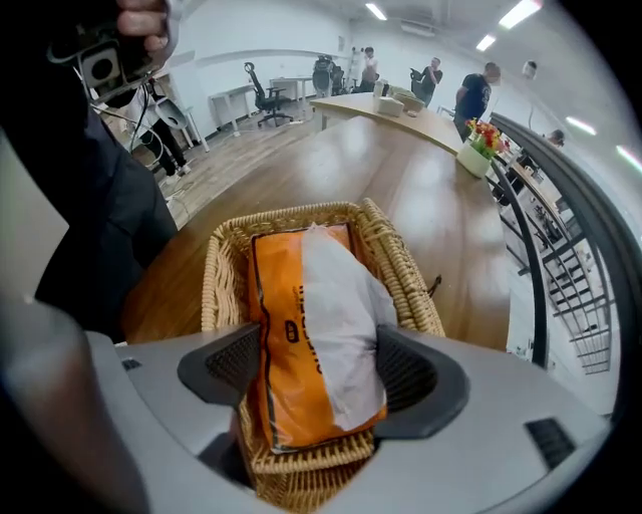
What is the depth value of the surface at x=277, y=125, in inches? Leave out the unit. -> 86
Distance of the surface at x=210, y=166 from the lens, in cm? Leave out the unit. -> 162
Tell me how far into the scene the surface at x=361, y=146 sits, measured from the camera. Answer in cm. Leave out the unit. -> 38
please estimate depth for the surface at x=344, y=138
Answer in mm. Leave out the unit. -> 403
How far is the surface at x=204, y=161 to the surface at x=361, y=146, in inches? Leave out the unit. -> 97
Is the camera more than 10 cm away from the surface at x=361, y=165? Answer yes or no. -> Yes
